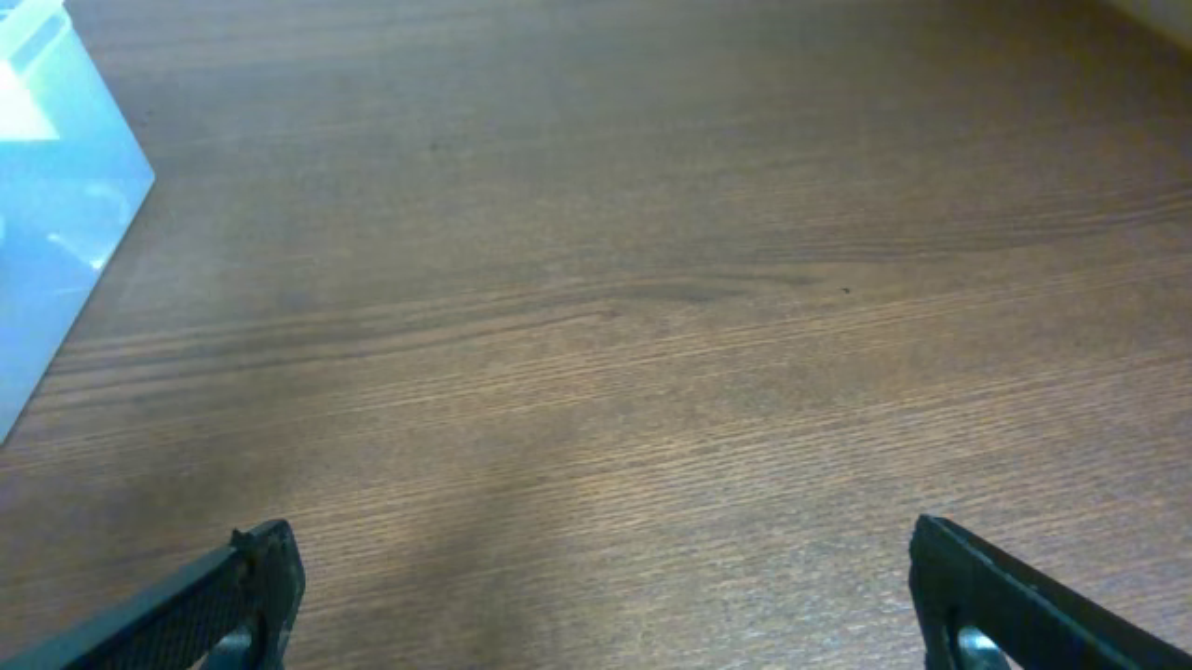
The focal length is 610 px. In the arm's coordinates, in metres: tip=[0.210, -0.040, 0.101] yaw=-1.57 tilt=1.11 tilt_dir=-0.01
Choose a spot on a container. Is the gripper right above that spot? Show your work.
Container: pixel (77, 174)
Spot straight below the gripper: below the picture
Gap right in the picture: about -0.228 m
Gap up in the picture: about 0.187 m
Picture right, in the arm's axes = (cos(yaw), sin(yaw)) = (cos(-1.57), sin(-1.57)) = (0.001, -1.000)
Picture up, in the arm's axes = (-sin(yaw), cos(yaw)) = (1.000, 0.001)
Move = gap right * picture right + gap up * picture up = -0.228 * (0.001, -1.000) + 0.187 * (1.000, 0.001) = (0.187, 0.228) m
Target = tip + move = (0.210, -0.040) + (0.187, 0.228) = (0.397, 0.188) m
Length of the move = sqrt(0.187^2 + 0.228^2) = 0.295 m
Lined up (within 0.02 m)? 0.295 >= 0.02, so no
